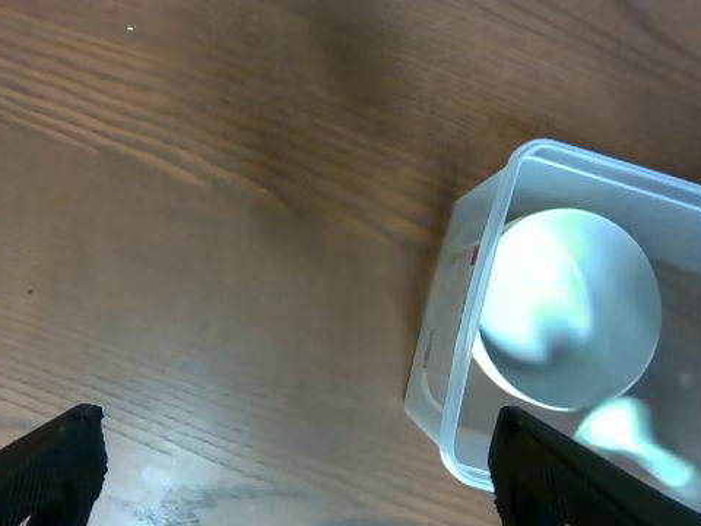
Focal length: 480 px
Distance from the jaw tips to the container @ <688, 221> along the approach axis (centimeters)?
19.8 cm more.
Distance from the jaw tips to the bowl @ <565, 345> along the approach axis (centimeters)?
19.1 cm more.
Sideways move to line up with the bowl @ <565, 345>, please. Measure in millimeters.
185 mm to the right.
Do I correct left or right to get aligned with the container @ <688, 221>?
I'd say right.
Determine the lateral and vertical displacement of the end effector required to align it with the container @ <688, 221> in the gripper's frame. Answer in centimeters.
It's 24.2 cm to the right and 3.0 cm down.
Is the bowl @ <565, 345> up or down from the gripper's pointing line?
For pointing at the bowl @ <565, 345>, the required vertical shift in the tool frame is down.
